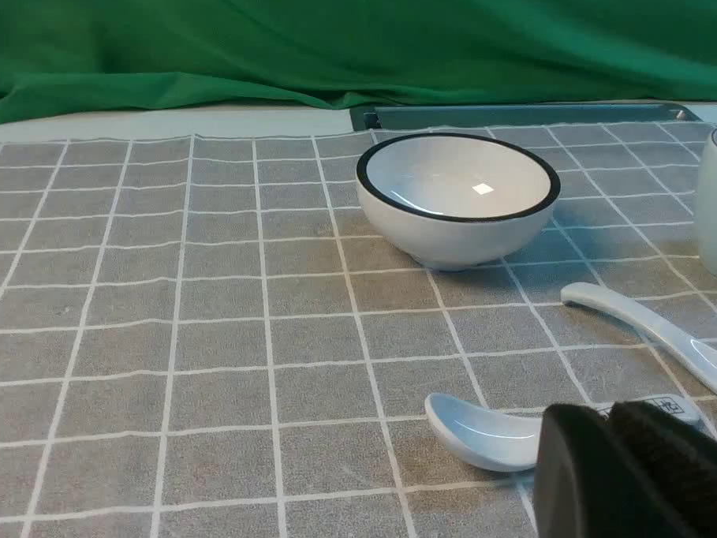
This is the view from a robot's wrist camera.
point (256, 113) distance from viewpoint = 24.2 inches
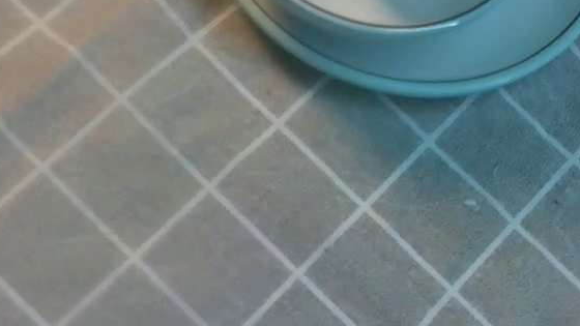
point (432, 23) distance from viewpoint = 13.5 inches
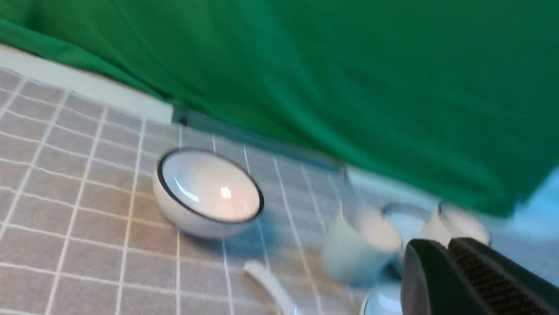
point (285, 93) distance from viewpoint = 26.4 inches
